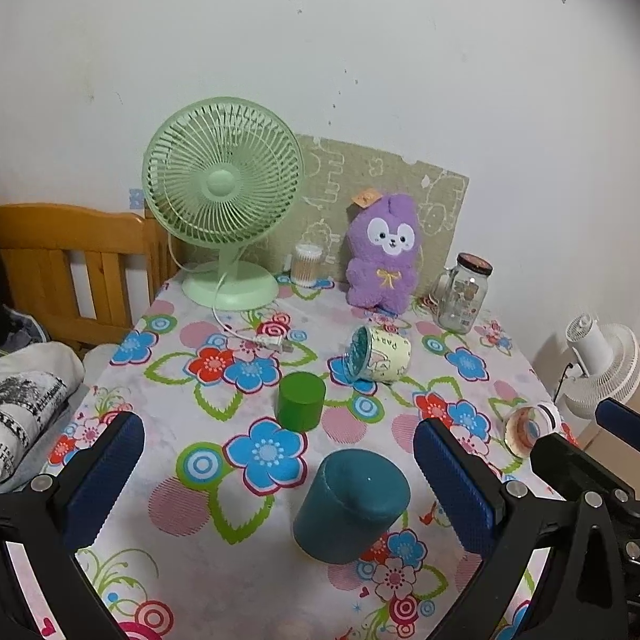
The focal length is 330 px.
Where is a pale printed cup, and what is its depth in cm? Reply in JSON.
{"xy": [380, 357], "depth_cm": 38.2}
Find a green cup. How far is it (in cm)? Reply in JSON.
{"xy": [301, 401], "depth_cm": 31.6}
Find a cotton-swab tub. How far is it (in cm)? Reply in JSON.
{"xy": [307, 265], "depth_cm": 60.8}
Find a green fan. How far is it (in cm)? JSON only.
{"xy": [224, 201], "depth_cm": 39.1}
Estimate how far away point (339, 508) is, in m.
0.168
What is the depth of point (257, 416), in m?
0.349
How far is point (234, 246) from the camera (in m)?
0.467
